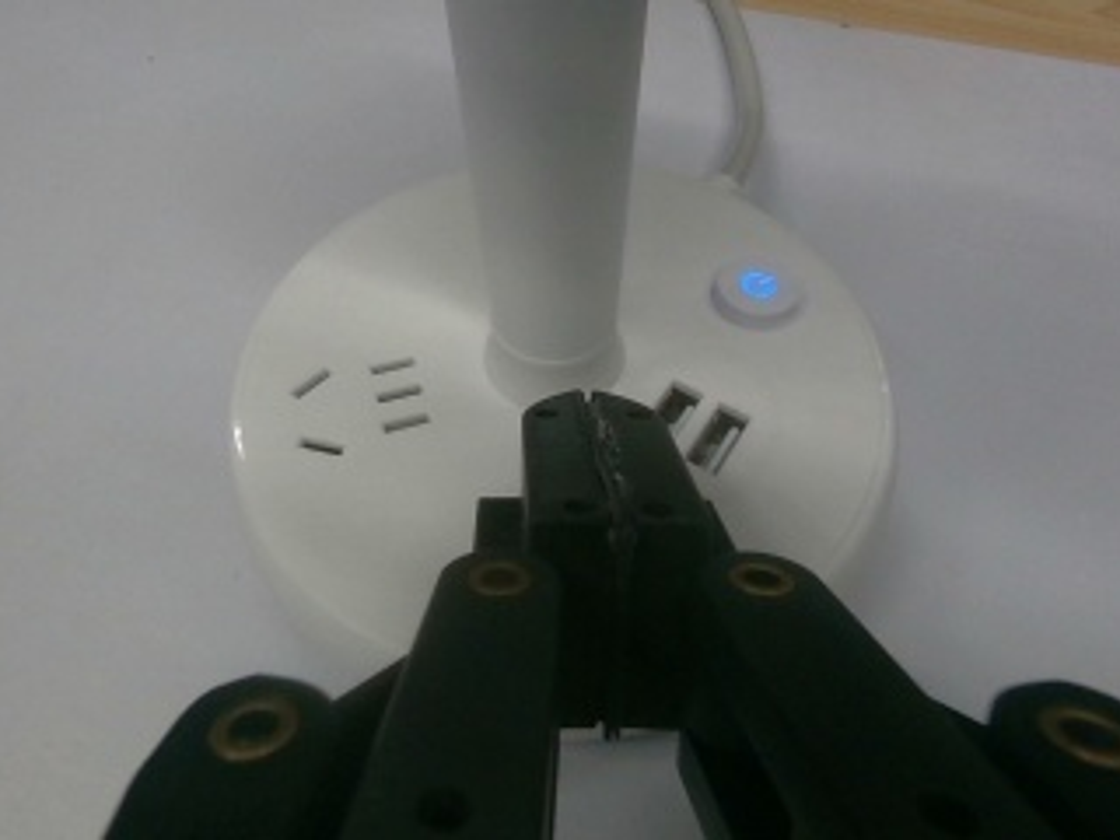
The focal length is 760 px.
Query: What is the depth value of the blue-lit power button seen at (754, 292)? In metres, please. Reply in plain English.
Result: The distance from the camera to the blue-lit power button seen at (754, 292) is 0.137 m.
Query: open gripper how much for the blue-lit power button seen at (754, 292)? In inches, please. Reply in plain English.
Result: The span of the blue-lit power button seen at (754, 292) from edge to edge is 0.6 in.
